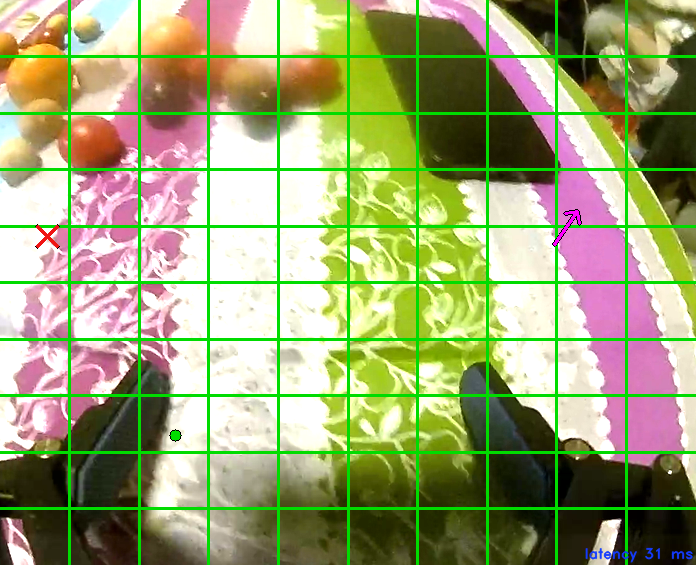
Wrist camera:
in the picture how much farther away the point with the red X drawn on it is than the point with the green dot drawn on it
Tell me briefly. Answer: My estimate is 24 mm.
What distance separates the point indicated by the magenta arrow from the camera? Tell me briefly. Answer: It's about 159 mm away.
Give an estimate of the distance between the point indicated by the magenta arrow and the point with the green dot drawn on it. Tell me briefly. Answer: roughly 188 mm
